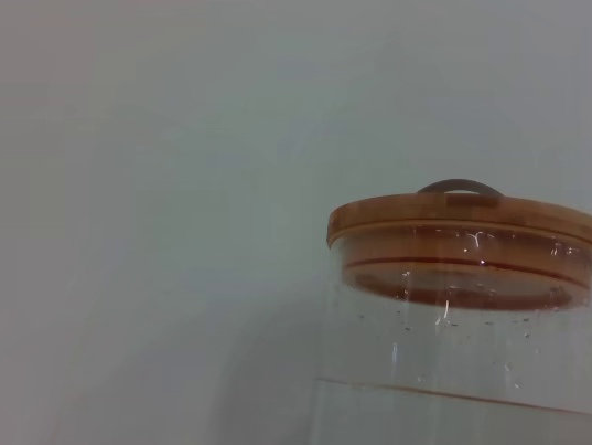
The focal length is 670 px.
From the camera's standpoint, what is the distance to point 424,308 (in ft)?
1.102

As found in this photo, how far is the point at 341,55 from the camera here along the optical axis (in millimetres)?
507

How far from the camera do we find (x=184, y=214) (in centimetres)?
45.3

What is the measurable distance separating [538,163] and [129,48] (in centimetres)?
31.2

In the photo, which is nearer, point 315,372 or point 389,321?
point 389,321

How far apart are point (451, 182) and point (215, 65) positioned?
18.8 centimetres

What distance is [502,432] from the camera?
0.306m

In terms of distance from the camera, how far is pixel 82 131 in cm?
45.5

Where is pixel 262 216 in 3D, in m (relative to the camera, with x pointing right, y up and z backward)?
(-0.023, 0.004, -0.463)

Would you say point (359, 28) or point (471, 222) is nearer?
point (471, 222)

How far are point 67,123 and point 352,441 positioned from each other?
0.281m

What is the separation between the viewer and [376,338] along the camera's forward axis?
0.347 metres

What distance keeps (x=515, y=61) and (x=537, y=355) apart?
10.92 inches

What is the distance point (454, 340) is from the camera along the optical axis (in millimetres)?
324

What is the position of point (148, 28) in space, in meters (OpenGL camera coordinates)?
(-0.107, 0.140, -0.484)

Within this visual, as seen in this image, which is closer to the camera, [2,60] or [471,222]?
[471,222]

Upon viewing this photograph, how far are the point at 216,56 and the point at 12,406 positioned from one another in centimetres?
27.2

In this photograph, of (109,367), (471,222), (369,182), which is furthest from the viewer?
(369,182)

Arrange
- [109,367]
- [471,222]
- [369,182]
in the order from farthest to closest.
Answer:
[369,182], [109,367], [471,222]

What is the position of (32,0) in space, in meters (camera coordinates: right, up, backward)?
(-0.186, 0.157, -0.473)

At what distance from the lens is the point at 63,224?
43.6 cm

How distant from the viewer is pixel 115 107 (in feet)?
1.521

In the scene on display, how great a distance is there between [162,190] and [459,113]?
0.752ft
